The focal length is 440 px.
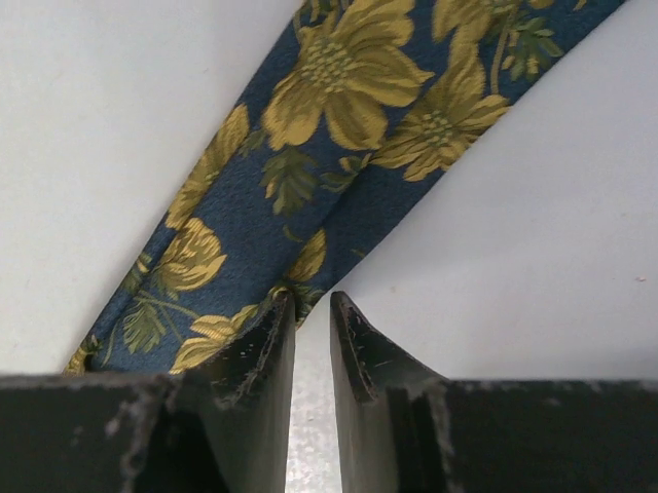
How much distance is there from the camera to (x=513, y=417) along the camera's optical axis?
3.3 centimetres

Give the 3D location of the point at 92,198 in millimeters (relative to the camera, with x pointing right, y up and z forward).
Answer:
(-78, 16, 142)

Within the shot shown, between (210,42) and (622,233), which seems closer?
(210,42)

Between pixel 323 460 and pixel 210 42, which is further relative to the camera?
pixel 323 460

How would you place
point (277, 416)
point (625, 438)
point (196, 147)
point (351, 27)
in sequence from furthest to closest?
point (196, 147), point (351, 27), point (277, 416), point (625, 438)

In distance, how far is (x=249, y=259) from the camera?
13.8 centimetres

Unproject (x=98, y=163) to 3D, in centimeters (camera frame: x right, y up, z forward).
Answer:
(-7.4, 2.6, 13.8)

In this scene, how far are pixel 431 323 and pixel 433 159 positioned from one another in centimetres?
6.0

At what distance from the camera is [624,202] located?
14.7 centimetres

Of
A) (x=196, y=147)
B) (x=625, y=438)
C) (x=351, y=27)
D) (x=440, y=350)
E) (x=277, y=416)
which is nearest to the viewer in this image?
(x=625, y=438)

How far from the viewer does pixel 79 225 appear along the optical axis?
14.5cm

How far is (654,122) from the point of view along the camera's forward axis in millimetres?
138

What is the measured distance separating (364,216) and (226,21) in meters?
0.070

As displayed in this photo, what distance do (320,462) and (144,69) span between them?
159 millimetres

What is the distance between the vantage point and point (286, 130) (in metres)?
0.126

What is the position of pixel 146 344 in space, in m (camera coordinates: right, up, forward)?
(-0.062, -0.033, 0.147)

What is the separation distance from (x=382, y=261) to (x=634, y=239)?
85mm

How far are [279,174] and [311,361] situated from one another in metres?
0.073

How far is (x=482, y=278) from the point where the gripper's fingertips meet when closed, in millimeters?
60

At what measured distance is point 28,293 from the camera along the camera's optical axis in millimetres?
153

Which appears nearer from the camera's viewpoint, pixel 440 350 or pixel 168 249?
pixel 168 249

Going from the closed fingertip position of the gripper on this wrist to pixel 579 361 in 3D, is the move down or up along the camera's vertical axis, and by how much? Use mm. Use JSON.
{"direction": "down", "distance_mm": 25}

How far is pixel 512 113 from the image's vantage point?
0.137 metres

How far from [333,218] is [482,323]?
0.068 meters

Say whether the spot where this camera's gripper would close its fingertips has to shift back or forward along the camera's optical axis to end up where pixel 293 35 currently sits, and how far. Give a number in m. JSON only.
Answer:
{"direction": "back", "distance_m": 0.029}

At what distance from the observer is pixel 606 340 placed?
0.538 feet

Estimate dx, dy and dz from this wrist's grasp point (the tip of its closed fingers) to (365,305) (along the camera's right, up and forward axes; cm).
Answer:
(1.9, -0.3, 0.8)
